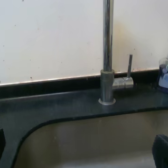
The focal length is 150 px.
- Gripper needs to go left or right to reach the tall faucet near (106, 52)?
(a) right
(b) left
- a
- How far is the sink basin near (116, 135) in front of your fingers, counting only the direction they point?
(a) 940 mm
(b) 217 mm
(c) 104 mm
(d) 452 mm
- b
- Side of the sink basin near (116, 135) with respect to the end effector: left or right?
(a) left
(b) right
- b
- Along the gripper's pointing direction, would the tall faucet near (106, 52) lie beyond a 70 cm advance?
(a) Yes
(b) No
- b
